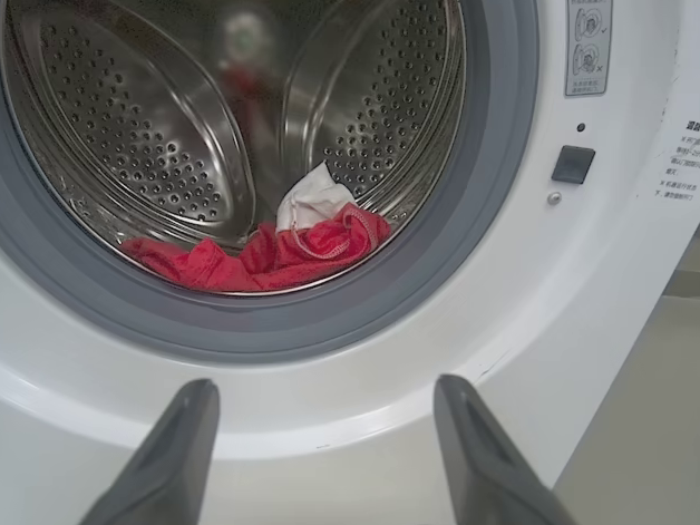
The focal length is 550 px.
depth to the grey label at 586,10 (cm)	32
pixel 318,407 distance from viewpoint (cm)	41
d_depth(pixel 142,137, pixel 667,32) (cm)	36
